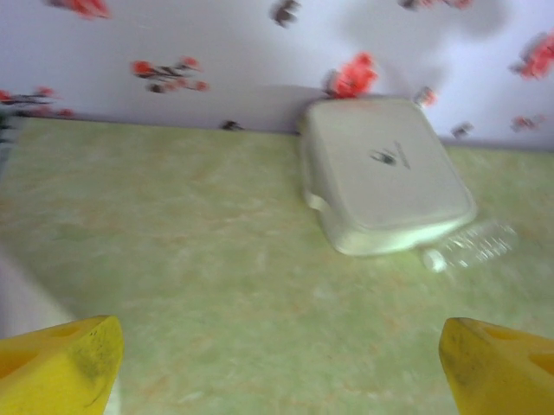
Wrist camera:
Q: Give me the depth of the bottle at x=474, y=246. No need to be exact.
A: 0.60 m.
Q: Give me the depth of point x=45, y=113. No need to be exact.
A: 0.59 m.
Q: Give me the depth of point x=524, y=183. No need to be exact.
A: 0.70 m.
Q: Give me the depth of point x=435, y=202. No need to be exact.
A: 0.51 m.
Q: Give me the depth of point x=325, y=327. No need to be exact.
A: 0.48 m.
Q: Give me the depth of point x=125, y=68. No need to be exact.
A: 0.53 m.
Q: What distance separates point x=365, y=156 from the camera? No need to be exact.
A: 0.54 m.
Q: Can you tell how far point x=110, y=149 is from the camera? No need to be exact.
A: 0.57 m.
